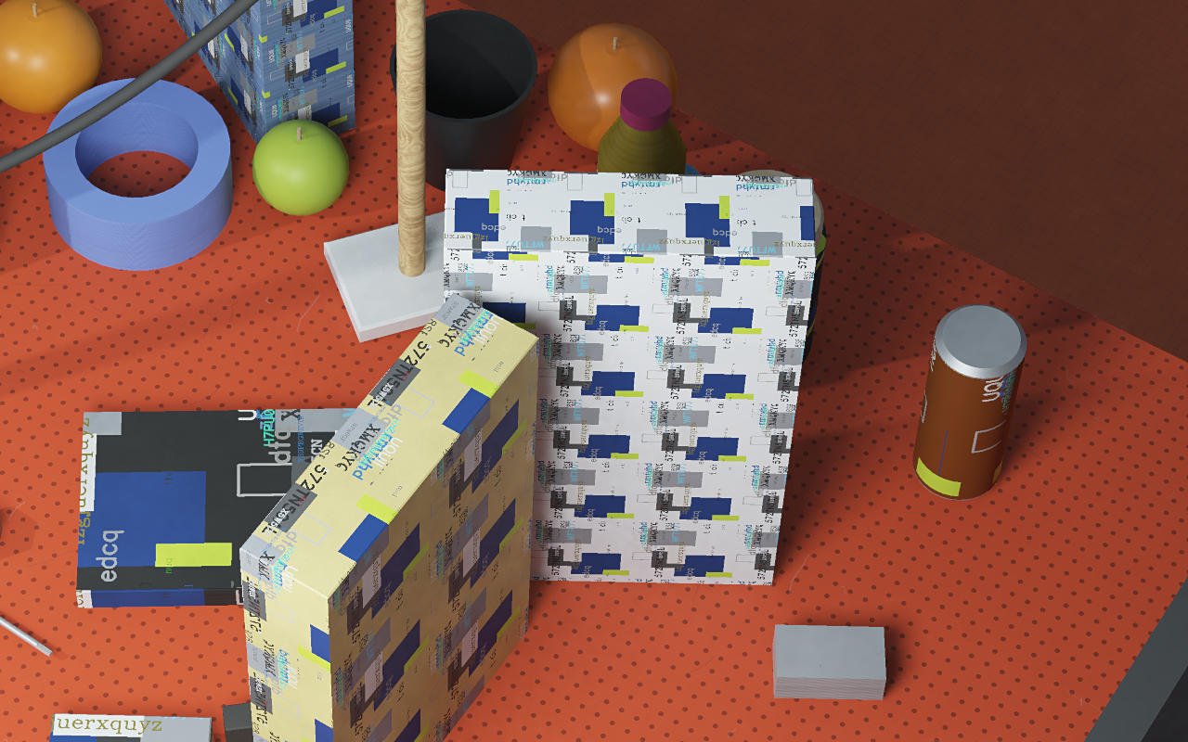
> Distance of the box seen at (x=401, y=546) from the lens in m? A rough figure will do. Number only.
1.9
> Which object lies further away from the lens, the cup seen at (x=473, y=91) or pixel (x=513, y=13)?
pixel (x=513, y=13)
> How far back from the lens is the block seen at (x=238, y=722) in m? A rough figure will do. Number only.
2.2
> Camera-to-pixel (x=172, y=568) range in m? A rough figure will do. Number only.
2.2
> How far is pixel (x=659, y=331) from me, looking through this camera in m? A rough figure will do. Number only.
2.0
